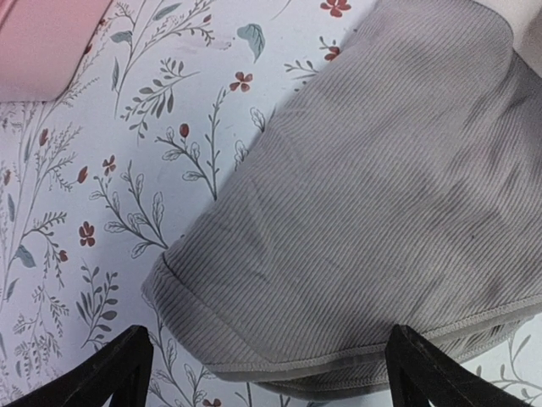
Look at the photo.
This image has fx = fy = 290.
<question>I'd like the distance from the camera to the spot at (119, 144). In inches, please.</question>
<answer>6.1in</answer>
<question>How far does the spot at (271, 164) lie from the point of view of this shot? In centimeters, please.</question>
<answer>11.0cm</answer>
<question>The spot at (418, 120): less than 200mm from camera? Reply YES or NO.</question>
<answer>YES</answer>
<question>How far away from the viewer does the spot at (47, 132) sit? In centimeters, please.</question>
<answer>18.2cm</answer>
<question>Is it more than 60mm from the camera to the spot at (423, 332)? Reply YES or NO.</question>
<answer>YES</answer>
